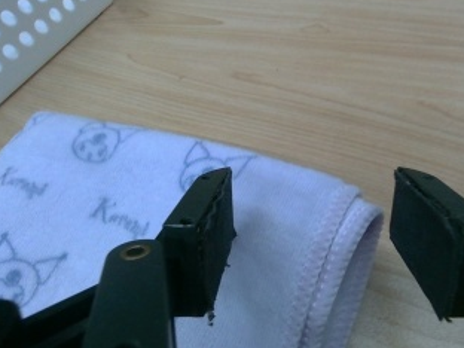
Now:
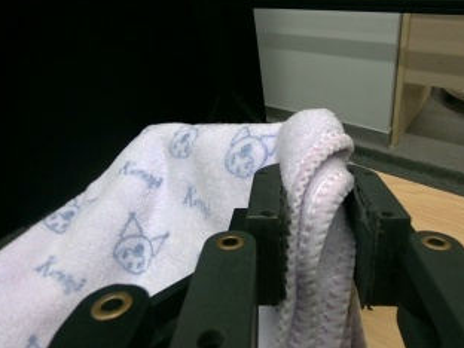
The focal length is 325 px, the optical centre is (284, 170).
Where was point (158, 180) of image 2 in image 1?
moved
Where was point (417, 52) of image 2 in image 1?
out of view
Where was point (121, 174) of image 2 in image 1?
moved
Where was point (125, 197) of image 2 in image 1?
moved
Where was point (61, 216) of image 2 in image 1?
out of view
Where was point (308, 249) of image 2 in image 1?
moved
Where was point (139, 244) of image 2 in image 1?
moved
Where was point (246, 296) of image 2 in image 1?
on the gripper
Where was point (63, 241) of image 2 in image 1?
out of view
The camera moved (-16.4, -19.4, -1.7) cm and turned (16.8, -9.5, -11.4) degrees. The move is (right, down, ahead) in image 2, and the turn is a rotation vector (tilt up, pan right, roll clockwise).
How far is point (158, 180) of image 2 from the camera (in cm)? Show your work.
Same point in image 1: it moved, so can't triangulate
Depth ≈ 16.8 cm
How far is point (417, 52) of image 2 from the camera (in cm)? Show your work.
Same point in image 1: out of view, so can't triangulate
Depth ≈ 125.0 cm
